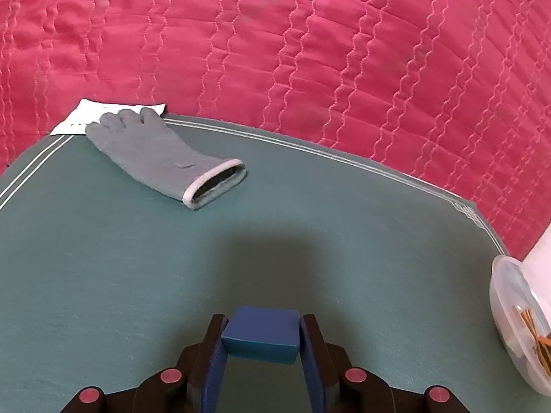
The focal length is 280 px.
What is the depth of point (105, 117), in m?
0.279
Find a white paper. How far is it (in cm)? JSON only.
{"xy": [83, 118], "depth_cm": 29.3}
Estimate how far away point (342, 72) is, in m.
0.348
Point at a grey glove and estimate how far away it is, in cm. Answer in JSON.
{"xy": [165, 161], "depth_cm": 24.4}
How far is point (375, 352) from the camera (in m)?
0.180
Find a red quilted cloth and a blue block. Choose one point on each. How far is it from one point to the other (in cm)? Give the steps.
Red quilted cloth: pixel (288, 43), depth ≈ 31.7 cm
Blue block: pixel (261, 333), depth ≈ 10.8 cm
Difference in the image plane ≈ 32.4 cm
Depth difference = 31.7 − 10.8 = 20.9 cm
Distance = √(difference in the image plane² + depth difference²) = √(32.4² + 20.9²) = 38.6 cm
